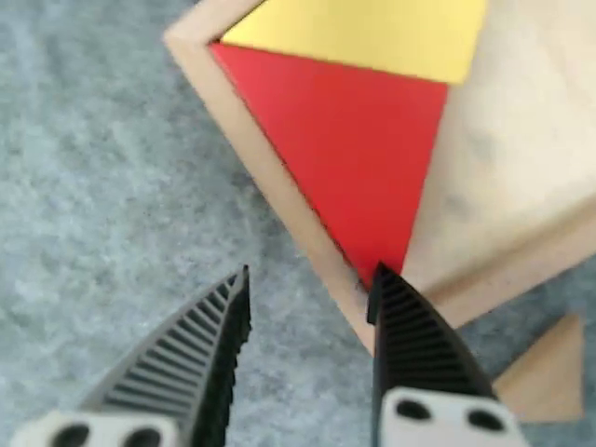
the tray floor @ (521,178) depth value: 13 cm
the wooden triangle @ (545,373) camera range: 13 cm
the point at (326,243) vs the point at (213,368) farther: The point at (326,243)
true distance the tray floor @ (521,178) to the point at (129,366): 12 cm
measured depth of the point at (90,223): 15 cm
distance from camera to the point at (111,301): 15 cm
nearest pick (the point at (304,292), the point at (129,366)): The point at (129,366)
